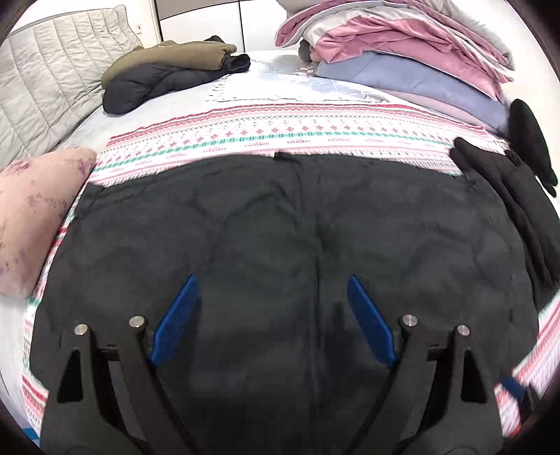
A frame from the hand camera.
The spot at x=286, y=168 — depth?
0.245 m
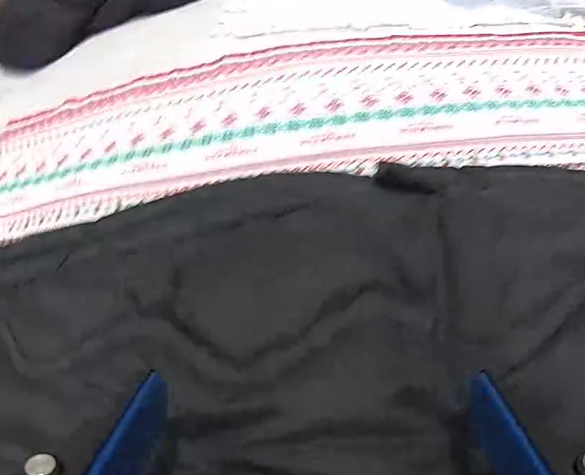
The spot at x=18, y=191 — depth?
0.359 m
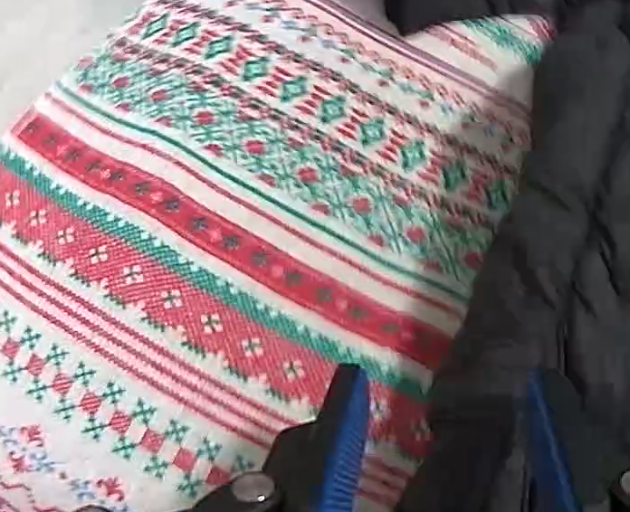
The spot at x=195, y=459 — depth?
0.156 m
